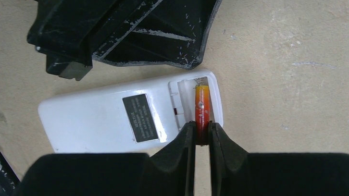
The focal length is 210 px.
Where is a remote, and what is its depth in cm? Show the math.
Location: (104, 119)
Opposite edges: (45, 133), (221, 102)
Apparent size = sqrt((221 - 45)^2 + (133 - 102)^2) = 179 px
Actual size ≈ 13.3 cm
Depth = focal length * actual size / apparent size = 210 * 13.3 / 179 = 15.6 cm
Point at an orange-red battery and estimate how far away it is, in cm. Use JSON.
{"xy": [202, 104], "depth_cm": 14.6}
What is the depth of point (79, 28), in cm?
5.9
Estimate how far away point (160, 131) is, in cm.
15.7
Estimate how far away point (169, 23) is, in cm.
10.2
